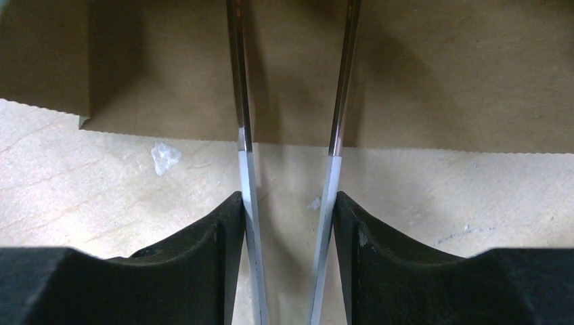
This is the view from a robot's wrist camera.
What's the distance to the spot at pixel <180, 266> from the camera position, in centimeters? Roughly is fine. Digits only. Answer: 6
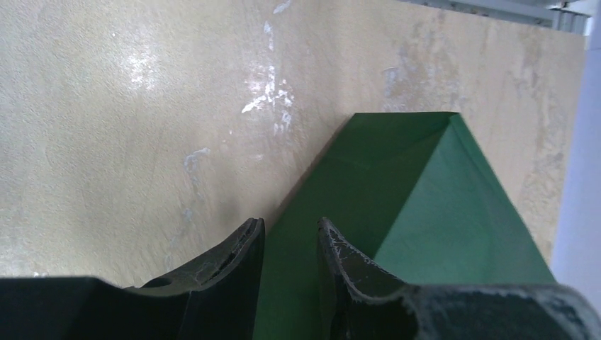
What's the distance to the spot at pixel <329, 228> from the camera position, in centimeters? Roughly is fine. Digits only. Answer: 12
